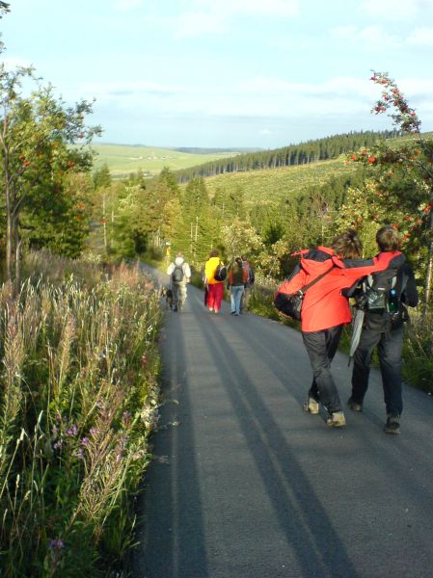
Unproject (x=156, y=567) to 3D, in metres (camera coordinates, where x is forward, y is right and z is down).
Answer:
(3.12, -0.32, 1.50)

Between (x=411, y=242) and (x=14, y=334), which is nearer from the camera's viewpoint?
(x=14, y=334)

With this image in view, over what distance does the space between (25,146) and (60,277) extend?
15.0 ft

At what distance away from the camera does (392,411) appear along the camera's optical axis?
18.0 ft

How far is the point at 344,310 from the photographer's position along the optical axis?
582 centimetres

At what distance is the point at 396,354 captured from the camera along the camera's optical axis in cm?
565

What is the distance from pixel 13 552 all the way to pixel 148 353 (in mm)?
4421

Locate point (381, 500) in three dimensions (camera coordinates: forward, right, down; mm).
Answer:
(4031, 1148, 1473)

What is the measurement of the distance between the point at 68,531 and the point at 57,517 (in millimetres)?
133

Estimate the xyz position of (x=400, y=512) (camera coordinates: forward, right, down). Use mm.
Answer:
(3861, 1228, 1488)

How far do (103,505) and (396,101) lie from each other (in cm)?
937

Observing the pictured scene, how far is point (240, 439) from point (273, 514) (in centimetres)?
148

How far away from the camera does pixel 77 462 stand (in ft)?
12.4

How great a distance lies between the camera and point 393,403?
549cm

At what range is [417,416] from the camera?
6191 millimetres

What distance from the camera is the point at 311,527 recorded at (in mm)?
3617

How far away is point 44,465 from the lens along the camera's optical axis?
12.7 feet

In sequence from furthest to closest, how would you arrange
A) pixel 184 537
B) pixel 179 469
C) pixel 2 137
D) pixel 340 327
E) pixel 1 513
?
pixel 2 137
pixel 340 327
pixel 179 469
pixel 184 537
pixel 1 513

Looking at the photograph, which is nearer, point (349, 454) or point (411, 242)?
point (349, 454)

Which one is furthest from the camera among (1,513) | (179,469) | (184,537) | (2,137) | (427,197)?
(2,137)

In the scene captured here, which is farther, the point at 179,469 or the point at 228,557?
the point at 179,469

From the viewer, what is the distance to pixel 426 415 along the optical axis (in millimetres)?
6250

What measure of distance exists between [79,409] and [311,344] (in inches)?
93.2
